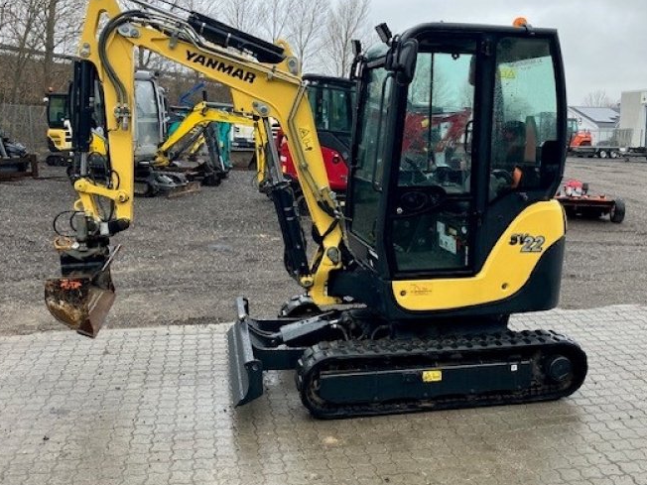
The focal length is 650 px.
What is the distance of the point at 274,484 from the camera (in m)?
3.68

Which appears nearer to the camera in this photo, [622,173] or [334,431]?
[334,431]

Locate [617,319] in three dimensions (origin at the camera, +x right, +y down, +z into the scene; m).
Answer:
(3.08, 0.81, 6.70)

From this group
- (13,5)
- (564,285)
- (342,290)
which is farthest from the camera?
(13,5)

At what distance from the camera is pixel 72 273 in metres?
4.58

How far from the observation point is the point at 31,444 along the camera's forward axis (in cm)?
413

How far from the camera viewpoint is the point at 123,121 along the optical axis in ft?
15.2

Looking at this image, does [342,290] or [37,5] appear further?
[37,5]

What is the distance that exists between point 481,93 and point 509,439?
2.27 metres

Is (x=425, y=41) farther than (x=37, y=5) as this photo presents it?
No

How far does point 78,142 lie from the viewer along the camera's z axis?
4631 mm

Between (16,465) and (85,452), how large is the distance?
1.23 ft

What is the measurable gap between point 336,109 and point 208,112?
133 inches

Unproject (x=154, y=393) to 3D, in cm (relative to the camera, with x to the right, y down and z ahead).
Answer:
(-125, 111, 489)

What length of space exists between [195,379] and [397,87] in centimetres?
273

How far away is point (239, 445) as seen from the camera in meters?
4.12

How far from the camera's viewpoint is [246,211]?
13.9 metres

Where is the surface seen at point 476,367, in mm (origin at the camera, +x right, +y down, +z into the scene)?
(1055, 859, 4449)

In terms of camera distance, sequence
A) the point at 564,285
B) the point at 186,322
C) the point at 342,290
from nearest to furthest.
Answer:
the point at 342,290 → the point at 186,322 → the point at 564,285

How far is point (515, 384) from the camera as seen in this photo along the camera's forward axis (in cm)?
455

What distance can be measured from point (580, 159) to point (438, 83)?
36.6m

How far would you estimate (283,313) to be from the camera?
5726mm

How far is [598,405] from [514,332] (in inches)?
31.4
